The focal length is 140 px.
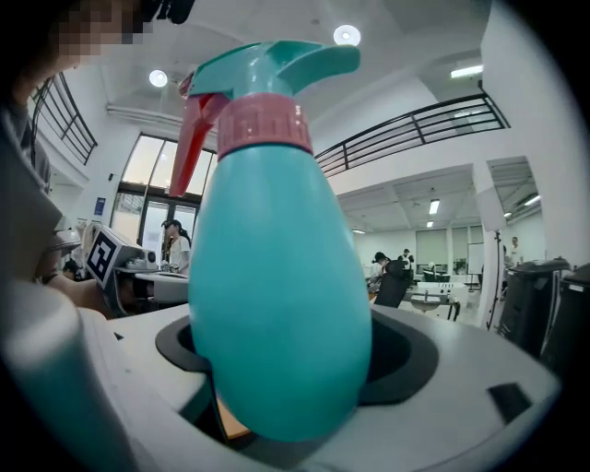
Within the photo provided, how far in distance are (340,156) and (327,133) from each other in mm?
936

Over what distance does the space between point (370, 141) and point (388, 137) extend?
14.40 inches

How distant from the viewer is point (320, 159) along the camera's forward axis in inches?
118.28

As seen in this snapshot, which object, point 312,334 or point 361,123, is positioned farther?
point 361,123

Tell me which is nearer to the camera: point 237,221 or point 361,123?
point 237,221

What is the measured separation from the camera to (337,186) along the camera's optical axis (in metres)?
2.39

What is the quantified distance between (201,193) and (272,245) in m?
4.41

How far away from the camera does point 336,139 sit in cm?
272.2

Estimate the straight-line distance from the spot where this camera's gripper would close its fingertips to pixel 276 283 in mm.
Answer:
38

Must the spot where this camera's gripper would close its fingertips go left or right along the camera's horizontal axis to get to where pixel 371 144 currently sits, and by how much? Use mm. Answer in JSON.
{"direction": "right", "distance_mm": 1430}

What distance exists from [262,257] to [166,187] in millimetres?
4481

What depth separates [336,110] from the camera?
8.662 feet

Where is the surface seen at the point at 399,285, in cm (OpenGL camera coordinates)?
(88.0, -40.6, -93.4)

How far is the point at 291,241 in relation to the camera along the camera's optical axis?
84 mm

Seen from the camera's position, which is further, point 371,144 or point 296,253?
point 371,144

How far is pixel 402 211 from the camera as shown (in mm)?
3249

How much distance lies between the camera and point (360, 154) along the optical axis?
226.1 cm

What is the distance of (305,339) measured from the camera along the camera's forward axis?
0.07 m

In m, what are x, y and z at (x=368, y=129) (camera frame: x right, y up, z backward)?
(1.415, 1.968, -2.013)

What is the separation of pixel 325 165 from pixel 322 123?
1.39m

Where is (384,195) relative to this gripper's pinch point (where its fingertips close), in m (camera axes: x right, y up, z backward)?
(1.986, 0.901, -2.473)

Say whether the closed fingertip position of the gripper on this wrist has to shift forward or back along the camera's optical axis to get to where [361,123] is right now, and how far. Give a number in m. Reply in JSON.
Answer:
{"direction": "forward", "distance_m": 2.118}

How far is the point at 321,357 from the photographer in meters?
0.07

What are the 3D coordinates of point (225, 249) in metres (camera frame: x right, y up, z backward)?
(-0.042, -0.009, -0.083)

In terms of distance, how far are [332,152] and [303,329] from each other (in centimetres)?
339.7
